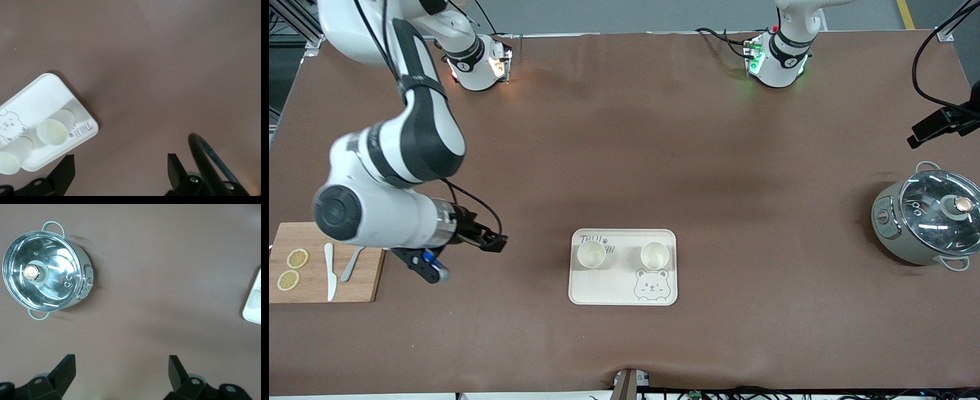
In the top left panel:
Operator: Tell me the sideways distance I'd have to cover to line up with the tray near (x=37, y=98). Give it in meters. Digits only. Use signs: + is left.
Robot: 0.248
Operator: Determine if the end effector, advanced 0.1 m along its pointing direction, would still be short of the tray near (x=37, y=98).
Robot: yes
